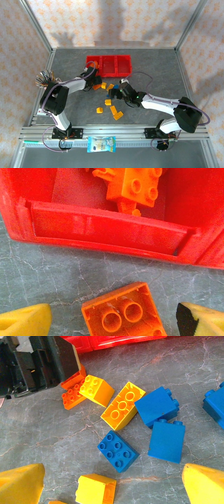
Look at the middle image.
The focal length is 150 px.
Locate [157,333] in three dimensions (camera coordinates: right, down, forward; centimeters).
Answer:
(3.3, 6.0, 10.9)

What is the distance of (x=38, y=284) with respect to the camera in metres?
0.115

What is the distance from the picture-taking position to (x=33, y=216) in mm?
80

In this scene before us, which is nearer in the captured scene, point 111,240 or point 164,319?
point 111,240

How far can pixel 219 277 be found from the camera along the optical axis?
14.1 centimetres

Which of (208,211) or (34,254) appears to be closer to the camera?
(208,211)

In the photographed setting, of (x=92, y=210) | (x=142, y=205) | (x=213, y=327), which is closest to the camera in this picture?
(x=213, y=327)

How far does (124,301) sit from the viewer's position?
10.9 centimetres

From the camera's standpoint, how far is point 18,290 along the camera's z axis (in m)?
0.112

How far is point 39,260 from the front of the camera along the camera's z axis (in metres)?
0.118

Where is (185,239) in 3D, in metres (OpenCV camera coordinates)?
(0.046, -0.008, 0.095)

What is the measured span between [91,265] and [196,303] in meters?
0.100

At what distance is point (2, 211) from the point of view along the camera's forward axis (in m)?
0.074

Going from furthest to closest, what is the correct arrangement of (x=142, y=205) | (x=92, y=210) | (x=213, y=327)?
(x=142, y=205) > (x=92, y=210) > (x=213, y=327)

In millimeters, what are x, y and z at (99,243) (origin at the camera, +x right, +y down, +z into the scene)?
(-8, -5, 94)

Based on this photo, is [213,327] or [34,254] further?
[34,254]

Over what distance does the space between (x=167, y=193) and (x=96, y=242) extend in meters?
0.088

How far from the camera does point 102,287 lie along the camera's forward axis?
4.82 inches

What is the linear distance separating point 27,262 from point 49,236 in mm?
43

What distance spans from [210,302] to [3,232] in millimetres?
186

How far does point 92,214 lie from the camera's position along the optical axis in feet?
0.272

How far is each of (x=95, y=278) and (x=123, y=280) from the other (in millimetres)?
23

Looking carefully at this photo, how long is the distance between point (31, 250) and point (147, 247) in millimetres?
88
